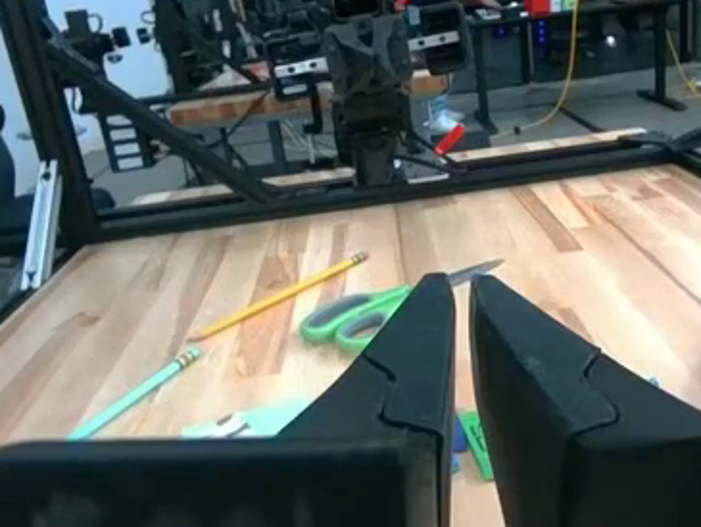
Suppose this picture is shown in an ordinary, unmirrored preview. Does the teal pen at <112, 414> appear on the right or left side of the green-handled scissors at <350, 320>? left
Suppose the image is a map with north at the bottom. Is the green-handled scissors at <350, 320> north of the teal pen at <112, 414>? no
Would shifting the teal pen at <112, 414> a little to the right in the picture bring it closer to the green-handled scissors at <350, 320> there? yes
